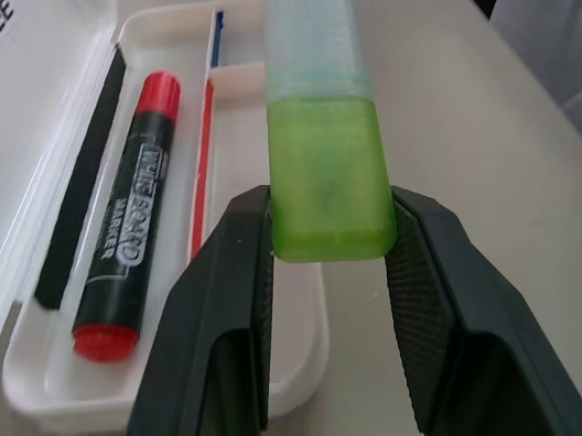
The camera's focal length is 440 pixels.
Depth estimate for the red marker, please. A rough figure will do. Spell it out. -> fourteen centimetres
I'd like to know the width of the red marker. A rough figure will do. Spell it out. -> two centimetres
